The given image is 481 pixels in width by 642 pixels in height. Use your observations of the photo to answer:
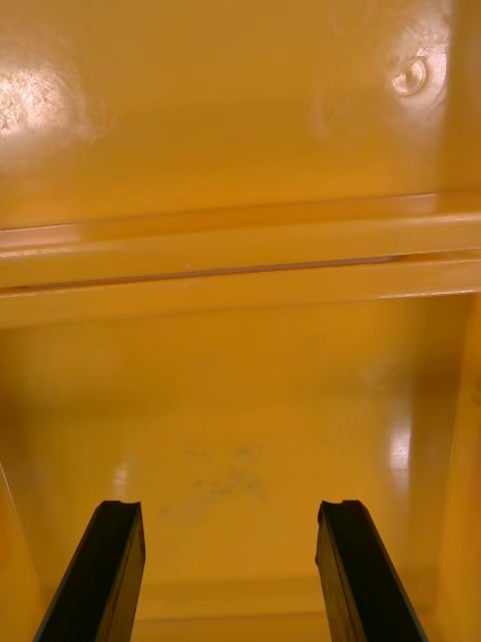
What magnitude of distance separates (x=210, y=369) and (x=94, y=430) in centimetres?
8.7

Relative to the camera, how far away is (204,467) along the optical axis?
26.4cm

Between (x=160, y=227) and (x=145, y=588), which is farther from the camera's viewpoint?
(x=145, y=588)

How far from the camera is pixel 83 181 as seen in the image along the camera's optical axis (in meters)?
0.21

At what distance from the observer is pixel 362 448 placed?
0.26 m

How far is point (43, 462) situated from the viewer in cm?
26.2

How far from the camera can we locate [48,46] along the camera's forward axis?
0.611ft

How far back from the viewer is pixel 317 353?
239 millimetres

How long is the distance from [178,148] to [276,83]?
57mm

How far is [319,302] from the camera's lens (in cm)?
16.2

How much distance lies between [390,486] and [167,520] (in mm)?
157

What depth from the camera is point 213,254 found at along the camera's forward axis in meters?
0.15

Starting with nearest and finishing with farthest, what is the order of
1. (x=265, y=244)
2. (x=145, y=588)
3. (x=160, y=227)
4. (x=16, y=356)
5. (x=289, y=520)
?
1. (x=265, y=244)
2. (x=160, y=227)
3. (x=16, y=356)
4. (x=289, y=520)
5. (x=145, y=588)

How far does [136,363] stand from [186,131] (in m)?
0.13

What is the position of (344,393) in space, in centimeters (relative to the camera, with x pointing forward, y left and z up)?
(24.8, -7.0, -4.6)

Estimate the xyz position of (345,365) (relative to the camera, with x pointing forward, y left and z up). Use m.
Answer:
(0.242, -0.069, -0.027)

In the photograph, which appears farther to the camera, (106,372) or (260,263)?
(106,372)

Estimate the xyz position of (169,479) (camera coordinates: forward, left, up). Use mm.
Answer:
(267, 42, -108)

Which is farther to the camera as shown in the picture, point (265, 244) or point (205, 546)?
point (205, 546)

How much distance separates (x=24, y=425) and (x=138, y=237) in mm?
172

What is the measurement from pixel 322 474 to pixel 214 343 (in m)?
0.12

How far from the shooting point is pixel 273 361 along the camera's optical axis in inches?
9.47

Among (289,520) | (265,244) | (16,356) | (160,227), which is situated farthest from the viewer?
(289,520)
